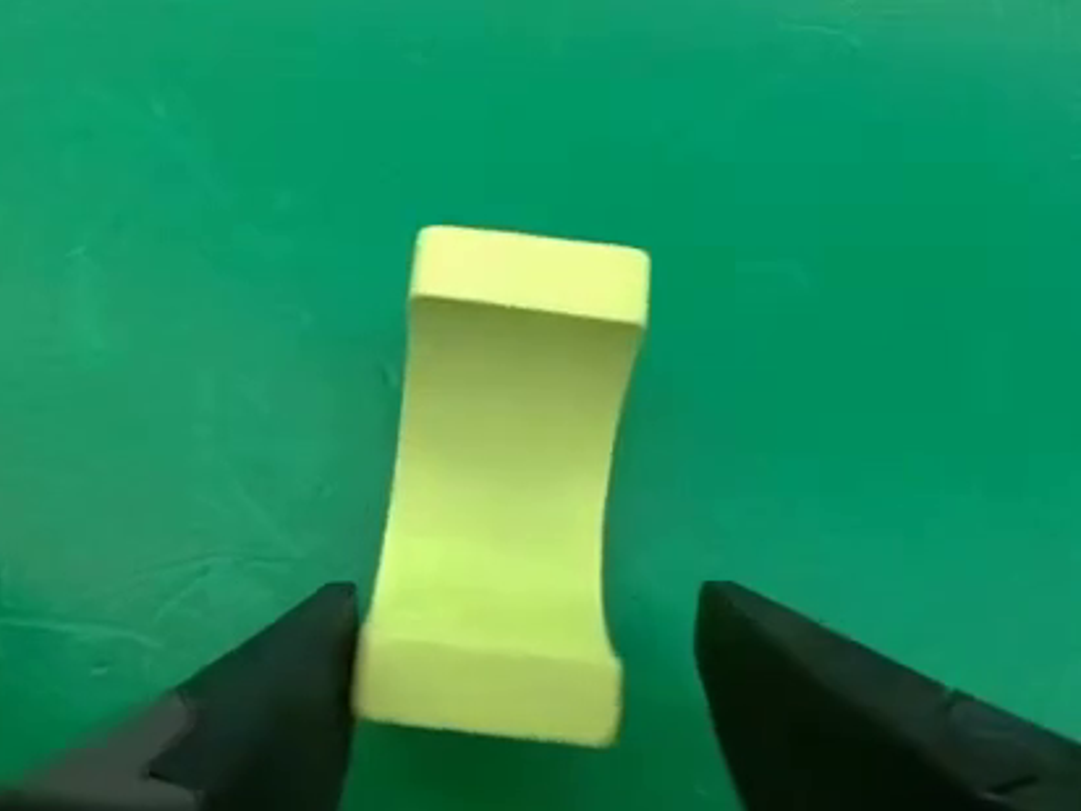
[INFO] the yellow-green block grip opening: 3 centimeters
[INFO] the yellow-green block range from camera: 10 centimeters
[INFO] approx. length of the yellow-green block: 6 centimeters
